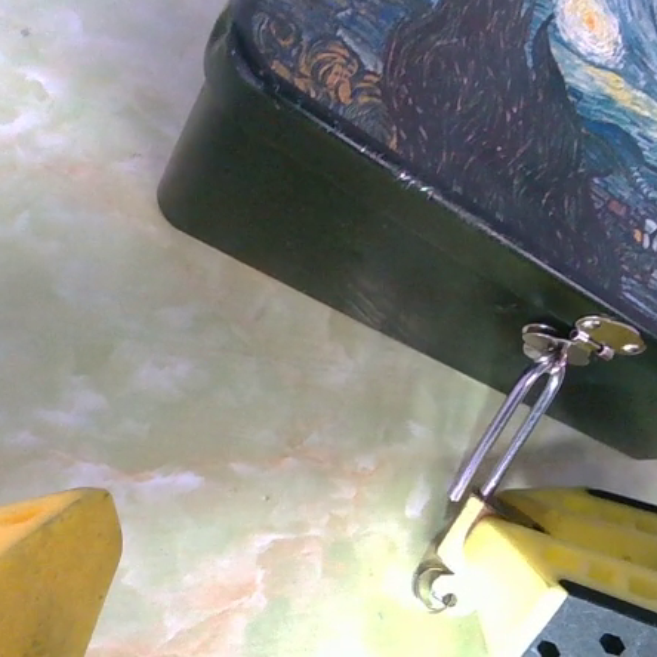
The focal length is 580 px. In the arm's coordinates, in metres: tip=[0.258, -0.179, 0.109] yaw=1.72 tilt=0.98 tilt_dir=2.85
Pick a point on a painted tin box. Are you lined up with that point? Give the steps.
Painted tin box: at (549, 80)
Going straight down, the gripper lands at: (234, 490)
Offset right in the image ~ 0.048 m
Offset up in the image ~ 0.107 m
Image right, in the arm's axes = (cos(yaw), sin(yaw)) = (cos(1.72), sin(1.72)) = (-0.149, 0.989)
Image up, in the arm's axes = (-sin(yaw), cos(yaw)) = (-0.989, -0.149)
Move = offset right * image right + offset up * image up = 0.048 * (-0.149, 0.989) + 0.107 * (-0.989, -0.149) = (-0.113, 0.032) m
New position = tip + move = (0.258, -0.179) + (-0.113, 0.032) = (0.145, -0.147) m
Distance to move = sqrt((-0.113)**2 + 0.032**2) = 0.117 m
Lined up (within 0.02 m)? 0.117 >= 0.02, so no
